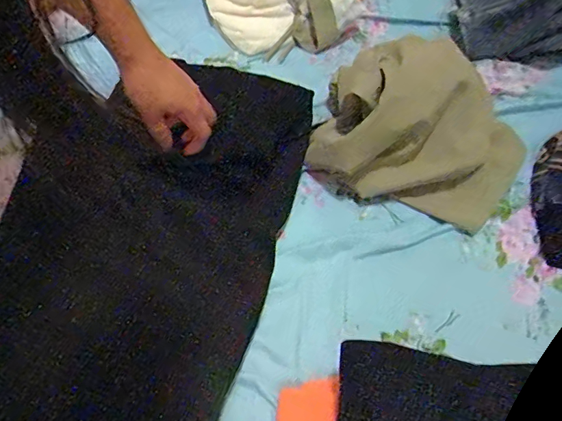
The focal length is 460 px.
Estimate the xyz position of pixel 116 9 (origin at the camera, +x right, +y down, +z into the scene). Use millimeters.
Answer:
(-148, -181, 412)

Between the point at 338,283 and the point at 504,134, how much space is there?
0.24m

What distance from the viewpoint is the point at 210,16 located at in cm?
63.7

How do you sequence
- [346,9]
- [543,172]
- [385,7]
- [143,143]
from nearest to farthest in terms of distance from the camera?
[143,143] < [543,172] < [346,9] < [385,7]

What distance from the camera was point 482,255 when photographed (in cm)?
50.4

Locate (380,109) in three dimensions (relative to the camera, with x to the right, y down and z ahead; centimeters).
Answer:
(10.5, -10.6, 48.1)

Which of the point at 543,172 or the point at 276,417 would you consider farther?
the point at 543,172

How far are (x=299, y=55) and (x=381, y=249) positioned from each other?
0.980 feet

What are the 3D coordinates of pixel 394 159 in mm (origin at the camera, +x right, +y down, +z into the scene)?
(124, -56, 501)

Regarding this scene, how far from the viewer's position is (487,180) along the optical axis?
0.54 meters

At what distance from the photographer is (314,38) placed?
64.3 cm

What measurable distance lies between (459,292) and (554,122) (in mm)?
261

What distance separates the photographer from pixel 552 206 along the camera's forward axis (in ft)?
1.67

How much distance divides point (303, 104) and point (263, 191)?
125 millimetres

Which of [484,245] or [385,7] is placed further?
[385,7]

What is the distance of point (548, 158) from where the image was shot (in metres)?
0.55

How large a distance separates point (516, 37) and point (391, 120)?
0.30 metres

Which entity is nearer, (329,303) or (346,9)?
(329,303)

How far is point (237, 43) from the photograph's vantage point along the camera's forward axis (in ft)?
2.05

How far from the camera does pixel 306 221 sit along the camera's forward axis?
0.51m

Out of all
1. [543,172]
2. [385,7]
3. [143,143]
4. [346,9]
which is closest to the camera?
[143,143]

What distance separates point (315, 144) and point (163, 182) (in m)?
0.18

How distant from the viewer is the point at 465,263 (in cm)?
50.1
